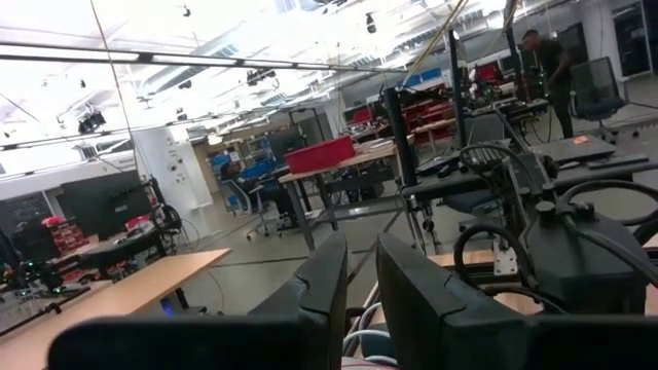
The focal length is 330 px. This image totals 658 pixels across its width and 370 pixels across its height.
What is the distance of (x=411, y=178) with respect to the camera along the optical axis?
4.435ft

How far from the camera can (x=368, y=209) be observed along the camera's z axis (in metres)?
3.73

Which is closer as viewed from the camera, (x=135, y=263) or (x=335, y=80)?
(x=135, y=263)

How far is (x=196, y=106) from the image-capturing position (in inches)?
211.34

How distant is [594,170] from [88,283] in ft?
9.59

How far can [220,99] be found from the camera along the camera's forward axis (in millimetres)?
5412

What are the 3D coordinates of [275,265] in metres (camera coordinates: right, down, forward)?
(-0.663, 0.903, 3.886)

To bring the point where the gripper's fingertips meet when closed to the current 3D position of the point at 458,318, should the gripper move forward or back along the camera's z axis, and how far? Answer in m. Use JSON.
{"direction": "back", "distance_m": 0.053}

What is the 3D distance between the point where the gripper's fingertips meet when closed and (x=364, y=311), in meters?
0.74

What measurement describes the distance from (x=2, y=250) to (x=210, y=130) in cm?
340.6

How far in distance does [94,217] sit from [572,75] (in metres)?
5.41

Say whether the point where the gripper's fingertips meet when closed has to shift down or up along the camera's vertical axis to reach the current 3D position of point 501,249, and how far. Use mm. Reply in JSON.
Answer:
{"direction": "down", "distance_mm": 142}

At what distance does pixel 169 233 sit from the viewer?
2794 mm

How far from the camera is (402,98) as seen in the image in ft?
4.37

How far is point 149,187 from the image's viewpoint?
9.420 feet

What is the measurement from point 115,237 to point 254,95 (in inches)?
134.24

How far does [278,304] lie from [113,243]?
3080mm

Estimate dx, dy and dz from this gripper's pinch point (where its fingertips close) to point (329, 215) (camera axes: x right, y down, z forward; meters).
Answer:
(-0.039, 0.304, 3.887)

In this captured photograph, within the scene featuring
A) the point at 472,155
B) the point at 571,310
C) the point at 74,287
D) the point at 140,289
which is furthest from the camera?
the point at 74,287

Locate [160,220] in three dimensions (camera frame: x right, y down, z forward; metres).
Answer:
(-1.419, 0.267, 2.751)

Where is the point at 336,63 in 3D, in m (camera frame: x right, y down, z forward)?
(0.076, -1.984, 5.273)

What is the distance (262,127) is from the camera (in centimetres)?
552.9

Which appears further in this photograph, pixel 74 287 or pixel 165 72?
pixel 165 72

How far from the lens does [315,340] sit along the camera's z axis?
37 mm

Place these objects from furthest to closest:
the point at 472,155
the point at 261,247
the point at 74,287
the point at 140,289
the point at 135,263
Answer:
the point at 261,247 > the point at 135,263 > the point at 74,287 > the point at 140,289 > the point at 472,155

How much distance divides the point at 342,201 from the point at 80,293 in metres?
2.71

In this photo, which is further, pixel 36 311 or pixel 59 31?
pixel 59 31
